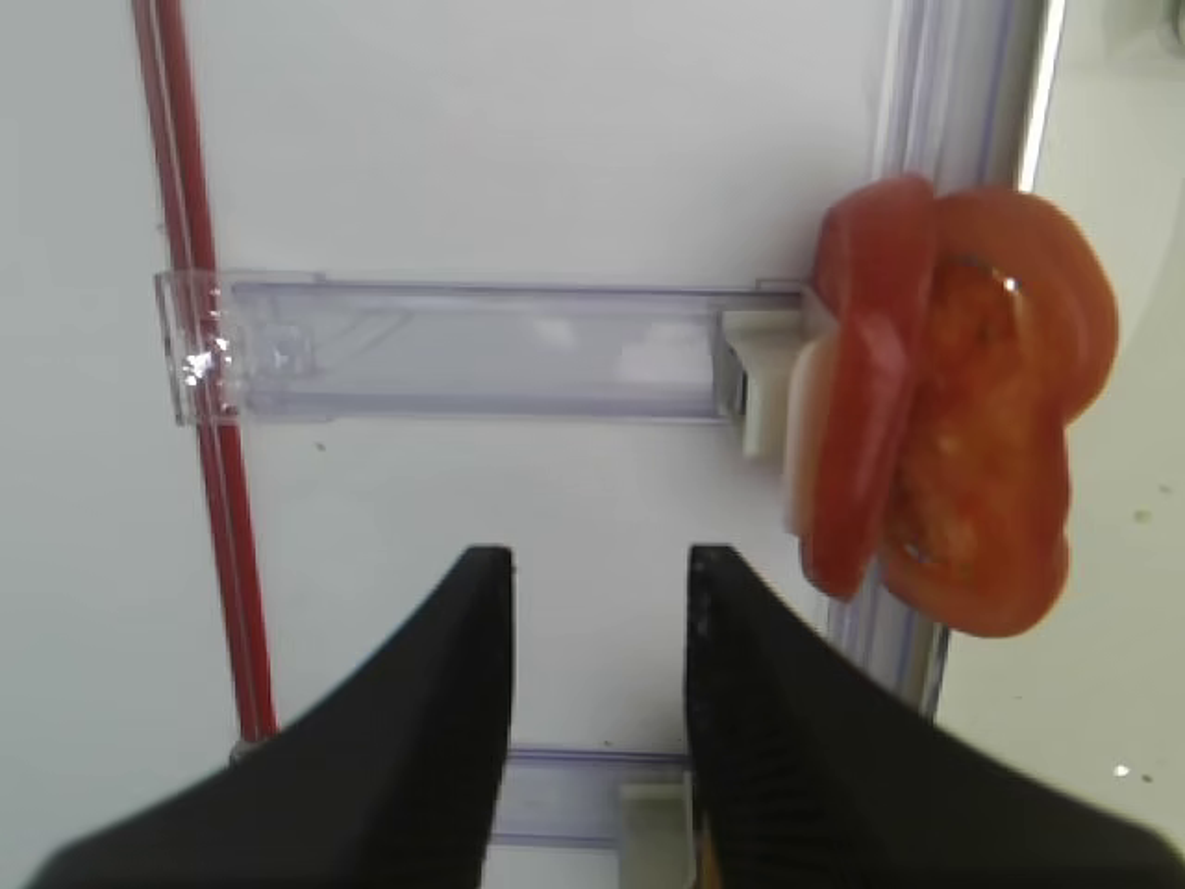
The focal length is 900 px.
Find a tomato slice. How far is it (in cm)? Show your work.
Pixel: (874, 260)
Opposite edges: (820, 588), (888, 181)
Size in the image = √((888 - 820)² + (588 - 181)²) = 413 px
Actual size ≈ 7.7 cm
Distance = focal length · actual size / size in the image = 900 · 7.7 / 413 = 16.8 cm
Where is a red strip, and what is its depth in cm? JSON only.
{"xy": [228, 538], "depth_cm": 24.7}
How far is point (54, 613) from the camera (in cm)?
25.9
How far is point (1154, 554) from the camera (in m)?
0.235
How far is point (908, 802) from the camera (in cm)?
6.2
